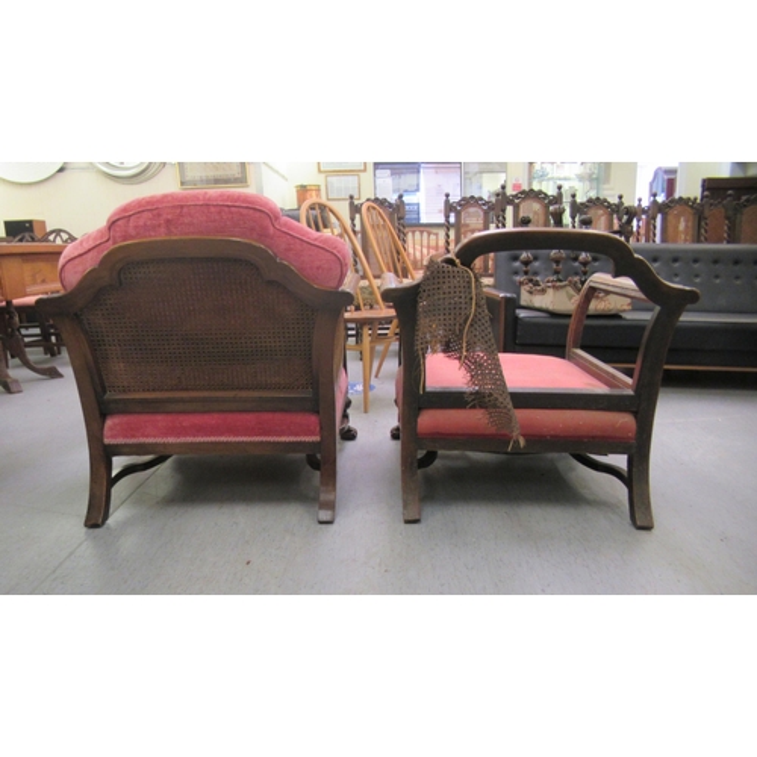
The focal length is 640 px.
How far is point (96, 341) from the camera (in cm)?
153.7
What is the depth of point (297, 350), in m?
1.547
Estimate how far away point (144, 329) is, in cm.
152.8
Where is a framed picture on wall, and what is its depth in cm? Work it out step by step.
Pixel: (212, 174)
Opposite edges: (179, 176), (249, 176)
Apparent size = 249 - 179 = 70 px
Physical size ≈ 48.0 cm
Distance = focal length × physical size / apparent size = 640 × 48.0 / 70 = 438.9 cm
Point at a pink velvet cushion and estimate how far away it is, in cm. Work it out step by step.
Pixel: (211, 223)
Opposite edges: (71, 244), (344, 244)
Apparent size = 344 - 71 = 273 px
Physical size ≈ 61.4 cm
Distance = focal length × physical size / apparent size = 640 × 61.4 / 273 = 143.9 cm
